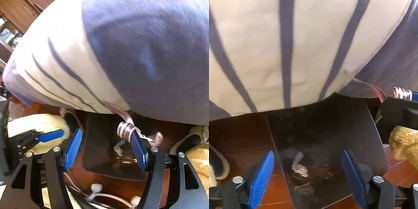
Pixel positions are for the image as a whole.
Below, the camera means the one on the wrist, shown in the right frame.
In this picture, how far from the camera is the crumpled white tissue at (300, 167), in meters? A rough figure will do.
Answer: approximately 0.20 meters
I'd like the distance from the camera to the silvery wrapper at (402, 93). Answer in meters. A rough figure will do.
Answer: approximately 0.13 meters
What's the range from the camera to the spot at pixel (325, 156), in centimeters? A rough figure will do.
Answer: approximately 22 centimeters
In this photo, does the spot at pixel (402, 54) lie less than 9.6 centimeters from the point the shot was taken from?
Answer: no
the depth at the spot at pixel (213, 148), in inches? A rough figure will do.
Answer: approximately 13 inches
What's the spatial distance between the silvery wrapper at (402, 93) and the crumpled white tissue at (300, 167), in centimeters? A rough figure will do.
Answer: approximately 17 centimeters
